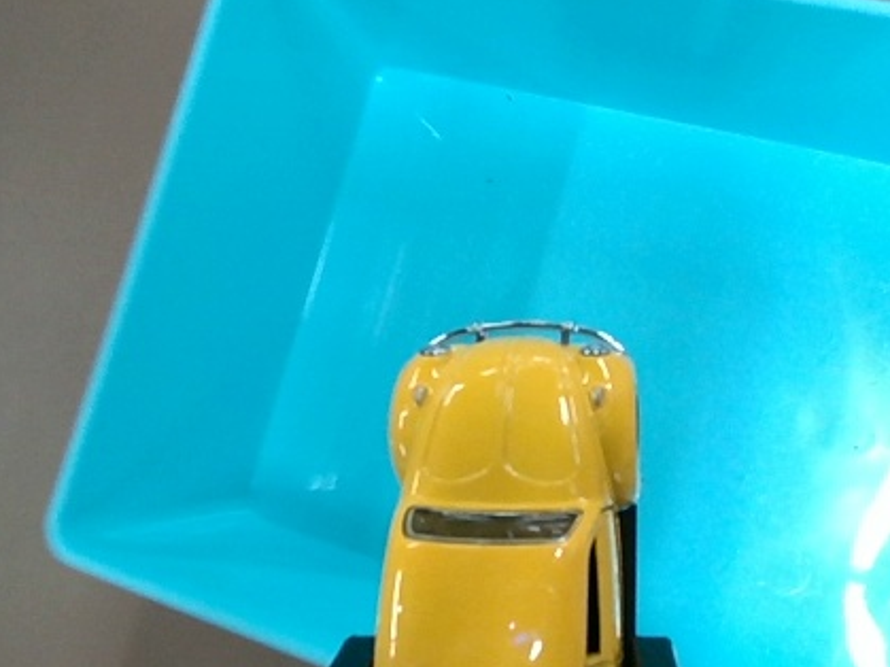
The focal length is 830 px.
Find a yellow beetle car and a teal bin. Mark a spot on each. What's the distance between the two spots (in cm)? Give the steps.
Yellow beetle car: at (498, 663), depth ≈ 12.4 cm
Teal bin: at (880, 238), depth ≈ 31.1 cm
Gap across the image ≈ 16.1 cm
Depth gap = 31.1 − 12.4 = 18.7 cm
Distance = √(gap across the image² + depth gap²) = √(16.1² + 18.7²) = 24.7 cm
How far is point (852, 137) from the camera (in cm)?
30.2
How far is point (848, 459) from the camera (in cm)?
30.7
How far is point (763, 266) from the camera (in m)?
0.321
